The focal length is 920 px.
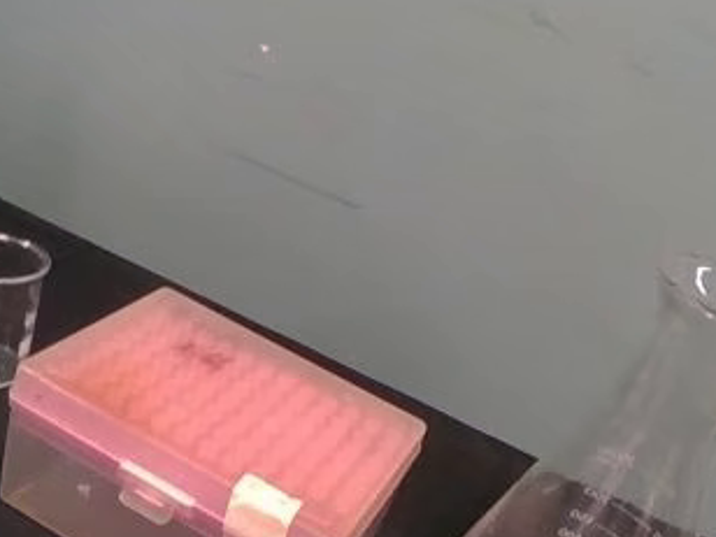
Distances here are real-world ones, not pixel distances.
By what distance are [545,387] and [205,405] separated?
0.45 m

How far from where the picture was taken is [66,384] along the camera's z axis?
285 mm

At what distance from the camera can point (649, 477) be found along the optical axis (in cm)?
26.3

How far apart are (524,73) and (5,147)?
462 mm

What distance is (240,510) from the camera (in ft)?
0.86

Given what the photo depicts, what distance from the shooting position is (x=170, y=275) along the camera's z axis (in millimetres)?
797

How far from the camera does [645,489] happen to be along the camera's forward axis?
0.865 feet

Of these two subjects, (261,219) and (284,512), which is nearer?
(284,512)

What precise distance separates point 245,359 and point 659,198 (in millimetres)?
395

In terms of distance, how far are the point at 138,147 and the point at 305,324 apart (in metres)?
0.20

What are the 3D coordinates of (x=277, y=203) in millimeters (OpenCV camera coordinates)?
(-64, -52, 736)

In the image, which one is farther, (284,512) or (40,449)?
(40,449)

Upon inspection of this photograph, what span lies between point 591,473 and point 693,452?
0.099 ft

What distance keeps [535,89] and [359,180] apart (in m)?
0.15

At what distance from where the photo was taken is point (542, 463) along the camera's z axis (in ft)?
0.96

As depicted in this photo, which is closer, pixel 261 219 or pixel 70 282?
pixel 70 282

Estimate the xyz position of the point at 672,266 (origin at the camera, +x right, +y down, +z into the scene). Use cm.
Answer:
(9.1, -0.1, 26.2)

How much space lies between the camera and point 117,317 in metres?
0.32

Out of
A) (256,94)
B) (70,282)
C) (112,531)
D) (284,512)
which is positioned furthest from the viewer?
(256,94)

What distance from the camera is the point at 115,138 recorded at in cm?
77.0

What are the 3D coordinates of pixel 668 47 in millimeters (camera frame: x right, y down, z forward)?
(203, -145, 594)

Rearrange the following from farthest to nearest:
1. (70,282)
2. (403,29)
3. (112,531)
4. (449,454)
(403,29) > (70,282) > (449,454) > (112,531)

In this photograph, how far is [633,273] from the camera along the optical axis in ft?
2.13
